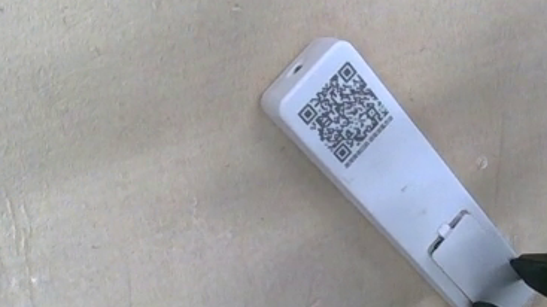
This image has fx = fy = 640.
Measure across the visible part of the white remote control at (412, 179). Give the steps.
True span ≈ 3.5 cm
Endpoints: (370, 218), (437, 157)
Apparent span = √((437 - 370)² + (218 - 157)²) = 91 px
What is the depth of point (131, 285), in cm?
23.2
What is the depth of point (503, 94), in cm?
27.7
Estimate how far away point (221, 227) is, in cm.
24.0
